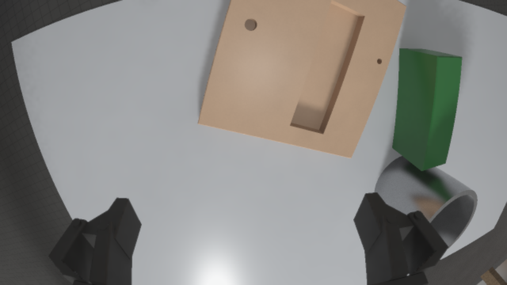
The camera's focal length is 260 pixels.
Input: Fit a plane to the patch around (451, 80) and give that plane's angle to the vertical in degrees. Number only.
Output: 90
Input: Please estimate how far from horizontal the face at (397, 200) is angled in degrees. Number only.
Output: 85
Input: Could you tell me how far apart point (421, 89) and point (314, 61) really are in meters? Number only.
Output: 0.08
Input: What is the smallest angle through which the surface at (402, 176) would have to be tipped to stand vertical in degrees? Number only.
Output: 6
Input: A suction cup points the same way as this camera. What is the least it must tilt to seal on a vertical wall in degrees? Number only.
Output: 65
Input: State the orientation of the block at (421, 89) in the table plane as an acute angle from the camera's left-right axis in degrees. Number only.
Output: 84
